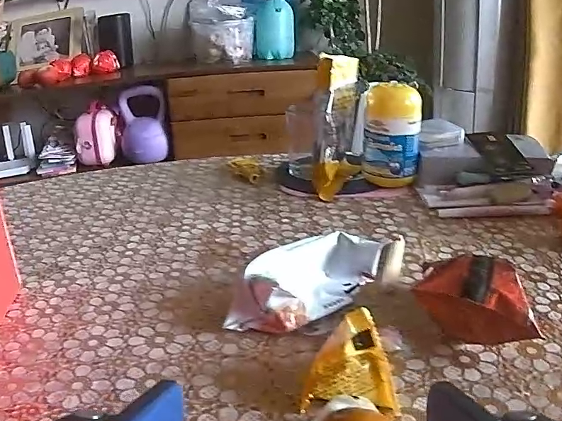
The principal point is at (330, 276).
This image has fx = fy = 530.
in camera coordinates (x right, y down, z forward), what is the position of the yellow-lidded jar? use meters.
(0.085, -0.137, 0.535)
Measured from the camera, what are the coordinates of the yellow packet along x right, y down, z forward? Please use meters.
(0.021, 0.051, 0.269)
